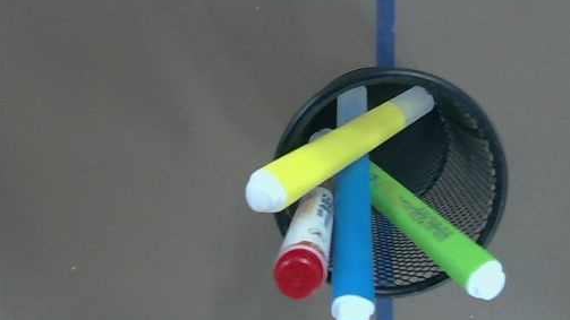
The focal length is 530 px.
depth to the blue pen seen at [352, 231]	20 centimeters.
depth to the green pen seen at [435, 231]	20 centimeters.
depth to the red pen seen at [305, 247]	16 centimeters.
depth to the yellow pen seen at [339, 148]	20 centimeters.
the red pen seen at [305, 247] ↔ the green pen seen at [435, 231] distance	6 centimeters.
